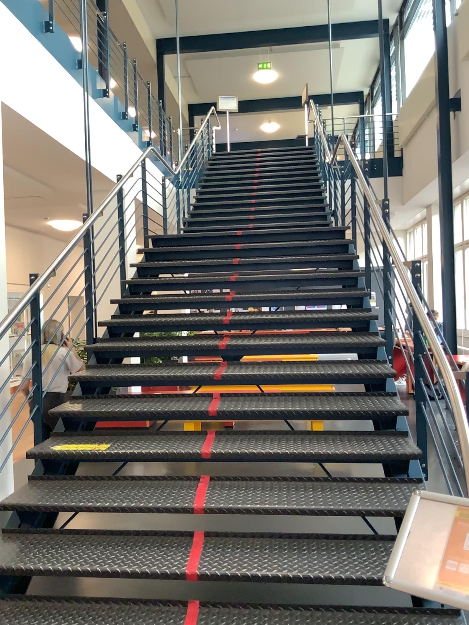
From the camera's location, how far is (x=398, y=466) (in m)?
2.74

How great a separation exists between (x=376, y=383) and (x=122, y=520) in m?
1.75

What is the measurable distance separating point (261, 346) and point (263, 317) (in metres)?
0.44

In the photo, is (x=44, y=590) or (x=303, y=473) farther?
(x=303, y=473)

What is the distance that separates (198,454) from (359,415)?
3.27ft

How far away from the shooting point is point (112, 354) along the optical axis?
3793 millimetres

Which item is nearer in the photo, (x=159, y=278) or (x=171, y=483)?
(x=171, y=483)

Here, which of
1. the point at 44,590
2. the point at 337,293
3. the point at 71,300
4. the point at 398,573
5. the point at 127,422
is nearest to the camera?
the point at 398,573

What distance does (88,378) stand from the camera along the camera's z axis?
3.70 meters

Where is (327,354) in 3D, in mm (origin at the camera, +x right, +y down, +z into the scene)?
(653, 337, 3611)

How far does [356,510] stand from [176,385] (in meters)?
1.47

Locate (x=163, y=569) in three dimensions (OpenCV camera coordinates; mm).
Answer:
(-300, 1132, 2230)

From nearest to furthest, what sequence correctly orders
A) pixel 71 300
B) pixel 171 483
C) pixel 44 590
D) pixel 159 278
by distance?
pixel 44 590 → pixel 171 483 → pixel 71 300 → pixel 159 278

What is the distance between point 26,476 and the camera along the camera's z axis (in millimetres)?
2939

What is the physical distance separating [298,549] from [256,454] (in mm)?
655

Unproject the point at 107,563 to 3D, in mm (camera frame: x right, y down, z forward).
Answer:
(-556, 1140, 2287)

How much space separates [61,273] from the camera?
3525mm

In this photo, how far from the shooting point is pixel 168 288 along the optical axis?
456 centimetres

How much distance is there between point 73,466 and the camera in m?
2.94

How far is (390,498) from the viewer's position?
2539 millimetres

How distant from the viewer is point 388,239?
3.13m

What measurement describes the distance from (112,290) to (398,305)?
232 centimetres
